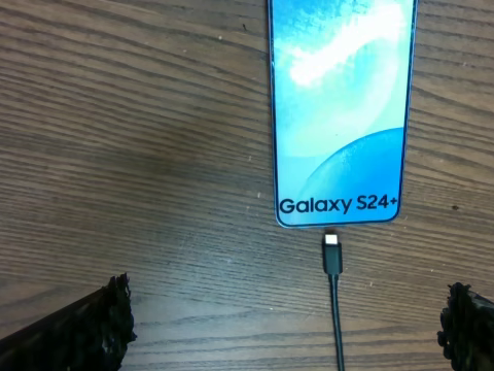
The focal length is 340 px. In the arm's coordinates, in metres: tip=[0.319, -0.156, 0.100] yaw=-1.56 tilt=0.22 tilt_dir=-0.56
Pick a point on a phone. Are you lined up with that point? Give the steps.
Phone: pixel (341, 40)
Where the gripper would land: (270, 195)
Gap right in the picture ≈ 0.037 m
Gap up in the picture ≈ 0.084 m
Picture right, in the arm's axes = (cos(yaw), sin(yaw)) = (cos(-1.56), sin(-1.56)) = (0.011, -1.000)
Picture up, in the arm's axes = (-sin(yaw), cos(yaw)) = (1.000, 0.011)
Move = gap right × picture right + gap up × picture up = 0.037 × (0.011, -1.000) + 0.084 × (1.000, 0.011) = (0.084, -0.036) m
New position = tip + move = (0.319, -0.156) + (0.084, -0.036) = (0.403, -0.192) m
Length of the move = √(0.084² + (-0.036)²) = 0.091 m
Lined up (within 0.02 m)? 0.091 ≥ 0.02, so no
